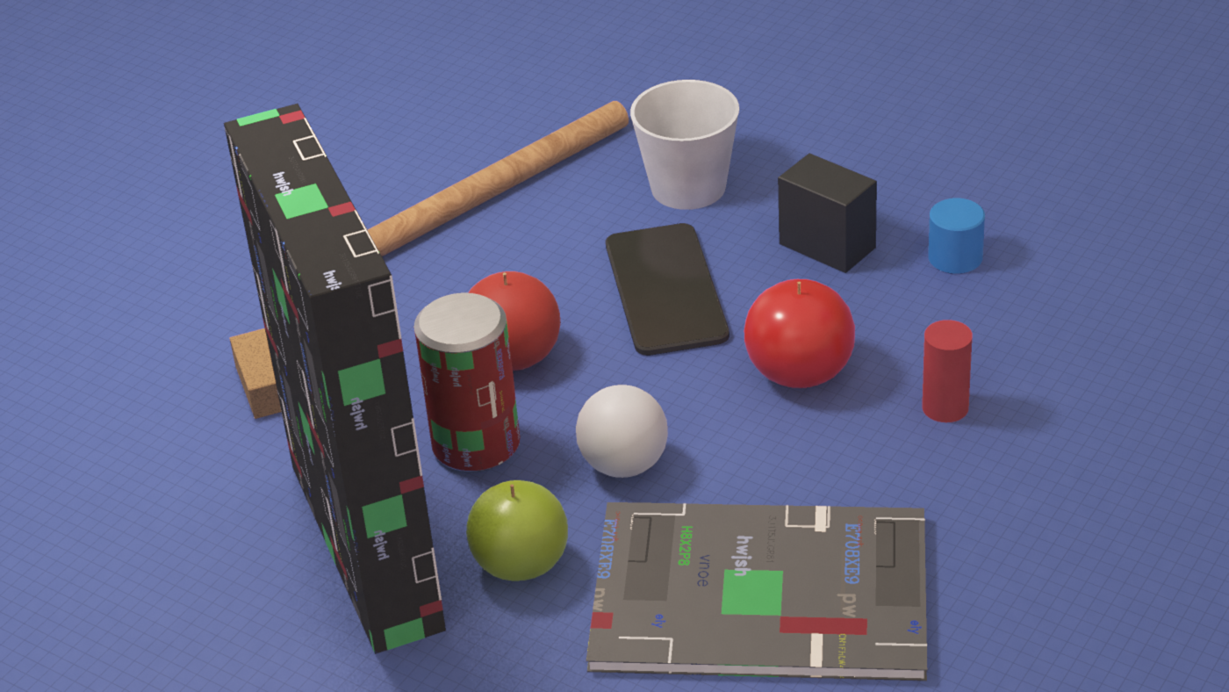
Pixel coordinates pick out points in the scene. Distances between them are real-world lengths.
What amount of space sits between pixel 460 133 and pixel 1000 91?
47.8 centimetres

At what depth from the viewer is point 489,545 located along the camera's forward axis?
1.584m

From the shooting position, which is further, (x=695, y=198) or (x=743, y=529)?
(x=695, y=198)

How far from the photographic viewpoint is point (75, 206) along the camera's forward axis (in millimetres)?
2002

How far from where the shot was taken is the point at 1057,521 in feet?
5.363

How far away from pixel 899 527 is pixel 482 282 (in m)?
0.379

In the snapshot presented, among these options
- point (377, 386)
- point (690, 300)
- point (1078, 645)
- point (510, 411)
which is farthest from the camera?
point (690, 300)

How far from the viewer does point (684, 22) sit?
85.56 inches

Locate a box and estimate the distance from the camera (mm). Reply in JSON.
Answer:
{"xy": [339, 373], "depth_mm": 1421}

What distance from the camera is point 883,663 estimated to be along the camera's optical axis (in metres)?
1.527

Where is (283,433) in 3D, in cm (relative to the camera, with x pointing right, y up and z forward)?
(-24.9, -6.6, 175.7)

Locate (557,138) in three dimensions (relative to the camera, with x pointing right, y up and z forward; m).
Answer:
(-0.049, 0.178, 1.994)

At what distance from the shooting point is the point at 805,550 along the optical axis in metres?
1.612

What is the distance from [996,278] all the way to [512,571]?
0.500 m

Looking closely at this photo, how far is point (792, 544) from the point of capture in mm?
1617

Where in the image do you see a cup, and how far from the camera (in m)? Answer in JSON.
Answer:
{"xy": [686, 140], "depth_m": 1.885}

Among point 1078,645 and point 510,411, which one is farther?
point 510,411

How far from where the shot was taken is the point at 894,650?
153.5 cm

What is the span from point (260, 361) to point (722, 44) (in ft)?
1.947
